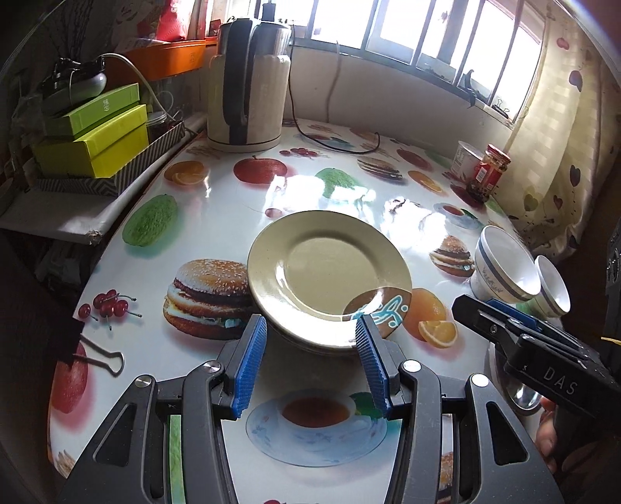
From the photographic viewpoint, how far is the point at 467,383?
61mm

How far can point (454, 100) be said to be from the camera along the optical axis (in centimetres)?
46.5

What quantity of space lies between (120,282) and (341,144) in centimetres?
46.9

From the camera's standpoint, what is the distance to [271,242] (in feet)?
0.701

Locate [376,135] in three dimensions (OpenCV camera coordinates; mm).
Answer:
(181, -330, 554)

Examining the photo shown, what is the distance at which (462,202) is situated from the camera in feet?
1.353

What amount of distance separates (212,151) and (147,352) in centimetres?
34.3

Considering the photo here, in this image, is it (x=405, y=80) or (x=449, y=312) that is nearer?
(x=449, y=312)

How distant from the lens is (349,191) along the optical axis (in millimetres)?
344

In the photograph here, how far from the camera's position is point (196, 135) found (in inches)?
17.66

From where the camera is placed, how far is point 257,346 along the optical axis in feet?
0.317

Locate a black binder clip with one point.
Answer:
(97, 355)

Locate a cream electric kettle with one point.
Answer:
[248,85]

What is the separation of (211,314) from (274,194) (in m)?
0.183

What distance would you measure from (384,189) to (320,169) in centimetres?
11.1

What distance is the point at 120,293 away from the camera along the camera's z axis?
7.17 inches

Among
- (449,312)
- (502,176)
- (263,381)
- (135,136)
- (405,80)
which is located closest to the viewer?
(263,381)

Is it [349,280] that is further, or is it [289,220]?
[289,220]

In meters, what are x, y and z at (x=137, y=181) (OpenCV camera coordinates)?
(-0.277, -0.127, 0.298)
